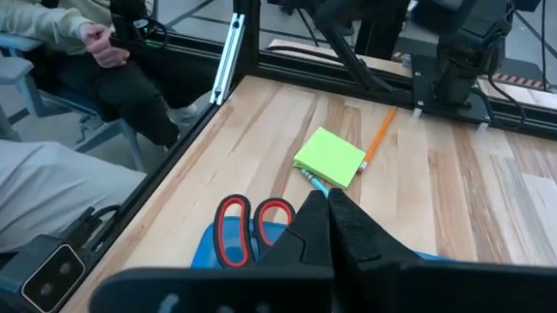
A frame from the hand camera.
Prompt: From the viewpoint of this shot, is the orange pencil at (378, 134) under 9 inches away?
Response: no

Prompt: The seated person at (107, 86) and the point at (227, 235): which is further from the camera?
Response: the seated person at (107, 86)

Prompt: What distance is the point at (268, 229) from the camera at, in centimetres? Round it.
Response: about 33 centimetres

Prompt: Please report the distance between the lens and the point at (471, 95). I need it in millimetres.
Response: about 530 millimetres

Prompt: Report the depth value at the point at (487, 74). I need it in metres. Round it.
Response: about 0.47 metres

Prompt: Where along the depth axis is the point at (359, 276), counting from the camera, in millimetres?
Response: about 63 millimetres

